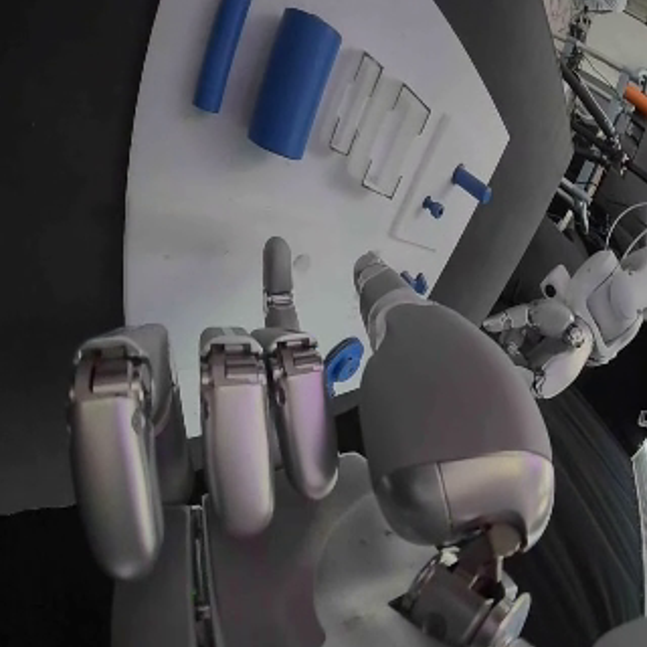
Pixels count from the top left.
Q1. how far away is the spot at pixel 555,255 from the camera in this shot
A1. About 899mm.

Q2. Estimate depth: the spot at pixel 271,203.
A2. About 176mm.

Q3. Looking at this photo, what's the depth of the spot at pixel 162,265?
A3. About 151mm.

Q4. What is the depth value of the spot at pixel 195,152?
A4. About 131mm.

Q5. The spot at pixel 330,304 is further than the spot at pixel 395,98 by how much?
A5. About 119mm.

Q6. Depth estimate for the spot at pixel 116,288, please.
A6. About 152mm.

